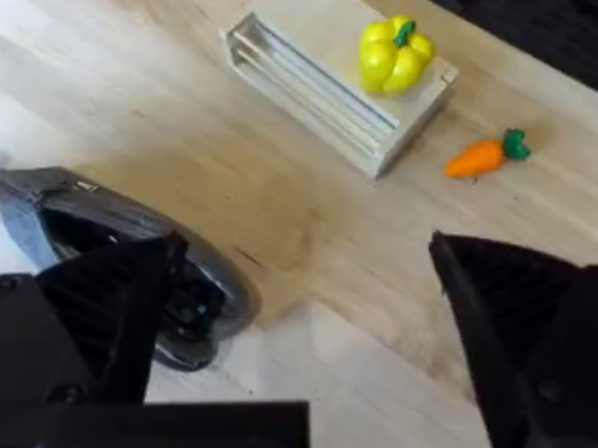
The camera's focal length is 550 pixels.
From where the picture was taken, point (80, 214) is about 42 centimetres away.
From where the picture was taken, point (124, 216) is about 43 centimetres away.
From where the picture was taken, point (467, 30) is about 55 centimetres away.
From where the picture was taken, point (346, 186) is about 51 centimetres away.
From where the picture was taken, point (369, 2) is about 56 centimetres away.
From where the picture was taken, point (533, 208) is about 50 centimetres away.
